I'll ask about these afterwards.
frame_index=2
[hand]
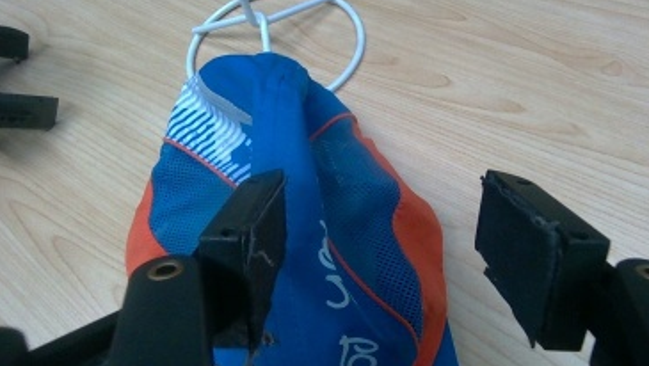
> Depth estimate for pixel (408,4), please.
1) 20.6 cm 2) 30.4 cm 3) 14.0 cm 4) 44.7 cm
2
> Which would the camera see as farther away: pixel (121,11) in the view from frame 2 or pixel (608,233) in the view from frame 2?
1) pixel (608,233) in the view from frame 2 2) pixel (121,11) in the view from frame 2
2
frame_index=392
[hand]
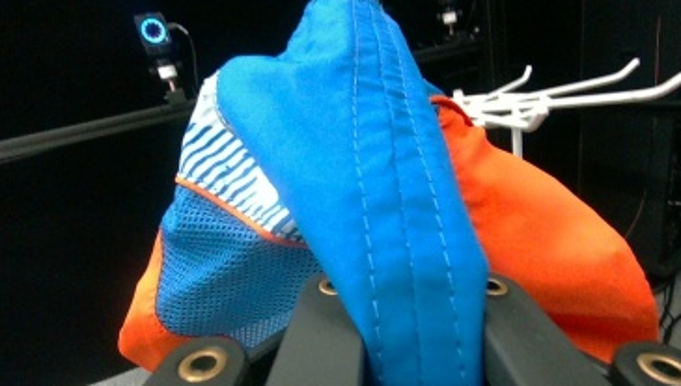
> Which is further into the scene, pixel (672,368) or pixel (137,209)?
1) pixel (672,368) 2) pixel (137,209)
2
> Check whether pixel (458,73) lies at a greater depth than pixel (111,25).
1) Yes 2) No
1
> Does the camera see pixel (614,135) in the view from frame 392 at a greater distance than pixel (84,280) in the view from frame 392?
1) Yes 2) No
1
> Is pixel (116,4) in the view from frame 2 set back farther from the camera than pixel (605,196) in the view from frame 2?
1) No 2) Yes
2
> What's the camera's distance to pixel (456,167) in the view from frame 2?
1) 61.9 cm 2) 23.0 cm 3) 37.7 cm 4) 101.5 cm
2
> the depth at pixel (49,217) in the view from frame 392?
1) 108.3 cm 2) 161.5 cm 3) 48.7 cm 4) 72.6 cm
1
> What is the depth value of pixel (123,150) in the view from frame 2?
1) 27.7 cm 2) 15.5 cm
1
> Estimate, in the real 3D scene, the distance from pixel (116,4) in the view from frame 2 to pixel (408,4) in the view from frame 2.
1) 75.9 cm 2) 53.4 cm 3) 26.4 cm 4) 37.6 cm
3
